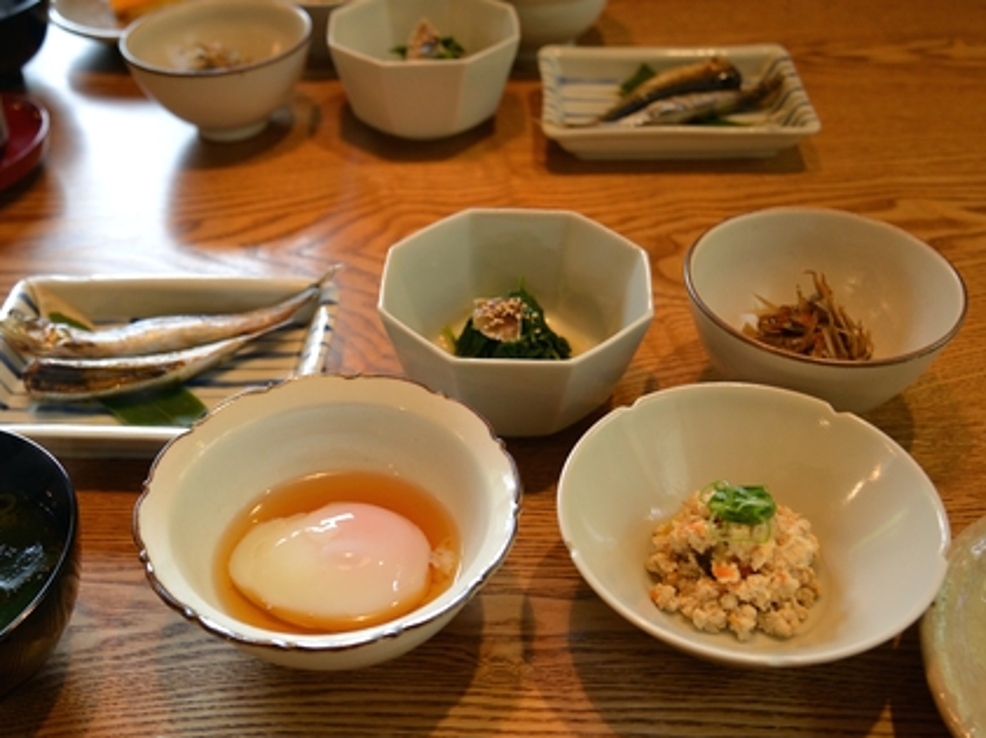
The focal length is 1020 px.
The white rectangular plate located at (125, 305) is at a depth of 45 cm.
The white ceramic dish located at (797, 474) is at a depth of 35 cm.
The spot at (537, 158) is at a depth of 56 cm.
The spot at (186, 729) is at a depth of 31 cm.
